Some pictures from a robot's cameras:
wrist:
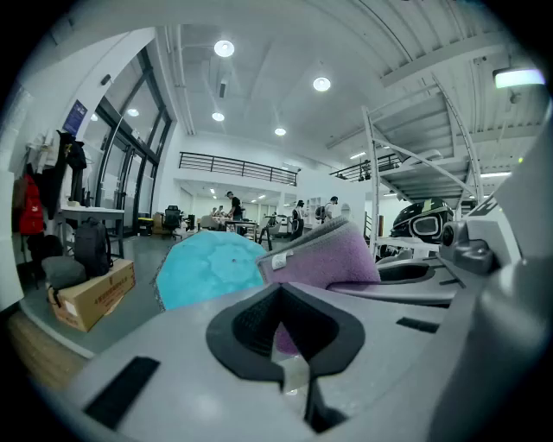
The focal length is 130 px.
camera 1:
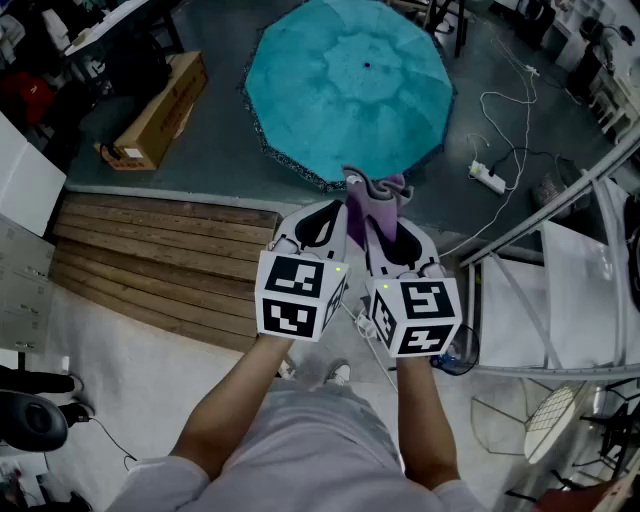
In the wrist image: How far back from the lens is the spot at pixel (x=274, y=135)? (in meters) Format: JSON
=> {"estimate_m": 6.37}
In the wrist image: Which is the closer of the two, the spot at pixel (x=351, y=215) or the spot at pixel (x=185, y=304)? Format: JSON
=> {"estimate": "spot at pixel (x=185, y=304)"}
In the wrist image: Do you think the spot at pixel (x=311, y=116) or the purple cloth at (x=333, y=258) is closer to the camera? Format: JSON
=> {"estimate": "purple cloth at (x=333, y=258)"}
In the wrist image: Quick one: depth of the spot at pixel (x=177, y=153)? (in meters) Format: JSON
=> {"estimate_m": 4.53}
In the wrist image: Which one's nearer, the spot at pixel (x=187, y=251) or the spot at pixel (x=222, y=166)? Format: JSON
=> {"estimate": "spot at pixel (x=187, y=251)"}
